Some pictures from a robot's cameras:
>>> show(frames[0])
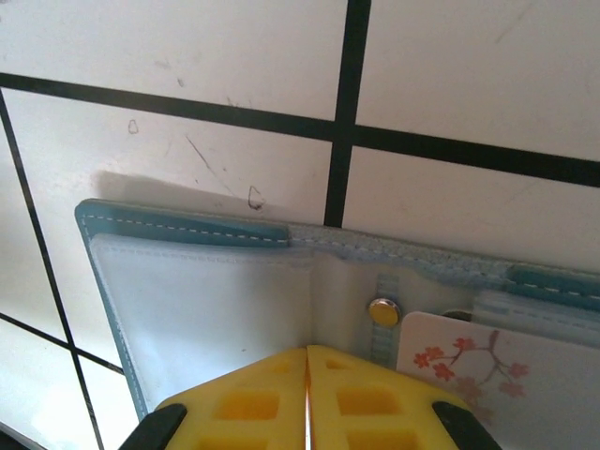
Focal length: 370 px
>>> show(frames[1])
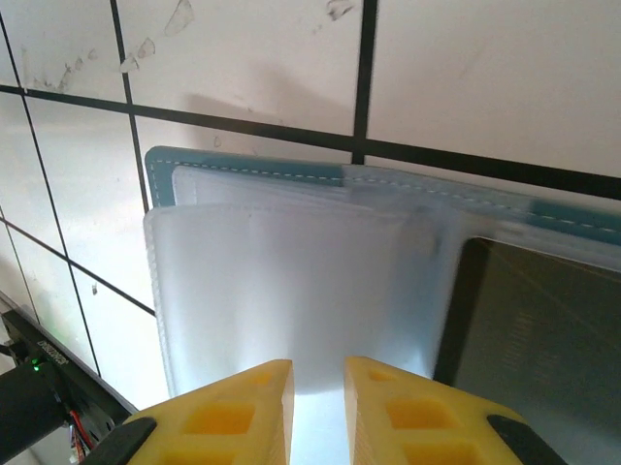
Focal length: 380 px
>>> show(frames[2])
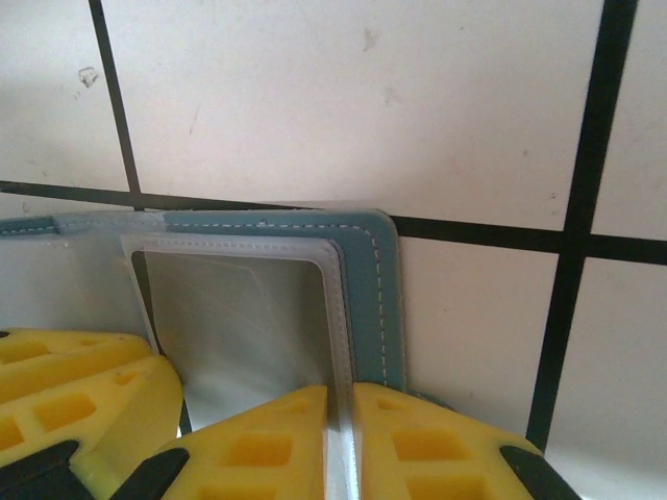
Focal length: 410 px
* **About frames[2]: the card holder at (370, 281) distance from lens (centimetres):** 8
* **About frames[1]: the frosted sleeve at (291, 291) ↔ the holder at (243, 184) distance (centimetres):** 3
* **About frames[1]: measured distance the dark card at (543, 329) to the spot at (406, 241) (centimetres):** 3
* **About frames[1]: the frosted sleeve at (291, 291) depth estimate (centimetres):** 9
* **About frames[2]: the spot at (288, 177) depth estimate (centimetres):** 9
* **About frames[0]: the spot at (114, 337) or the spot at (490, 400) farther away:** spot at (114, 337)
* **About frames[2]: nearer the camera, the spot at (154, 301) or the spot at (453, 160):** spot at (453, 160)
